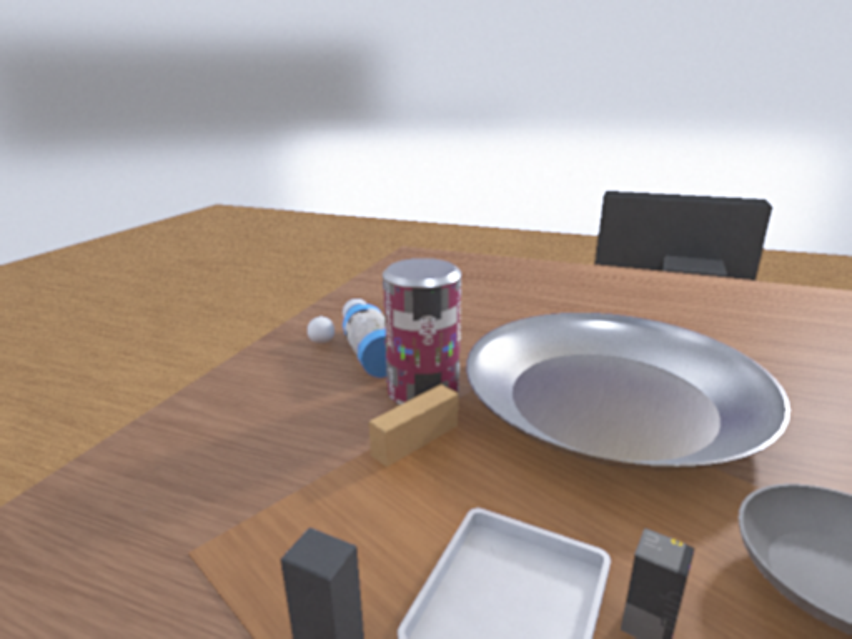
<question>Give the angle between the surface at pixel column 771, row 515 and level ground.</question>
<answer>43°.</answer>
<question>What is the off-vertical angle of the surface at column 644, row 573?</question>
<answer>0°.</answer>
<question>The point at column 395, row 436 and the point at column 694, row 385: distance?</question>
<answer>293 mm.</answer>
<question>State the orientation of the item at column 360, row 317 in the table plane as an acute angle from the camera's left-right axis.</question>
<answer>70°.</answer>
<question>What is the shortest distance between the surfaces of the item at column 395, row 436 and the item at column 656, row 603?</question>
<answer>183 mm.</answer>
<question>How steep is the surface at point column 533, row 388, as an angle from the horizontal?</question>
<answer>0°.</answer>
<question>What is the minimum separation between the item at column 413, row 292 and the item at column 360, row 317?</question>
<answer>12 mm.</answer>
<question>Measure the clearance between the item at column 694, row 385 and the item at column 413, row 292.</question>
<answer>6 mm.</answer>
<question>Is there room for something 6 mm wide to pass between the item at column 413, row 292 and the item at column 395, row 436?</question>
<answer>Yes.</answer>
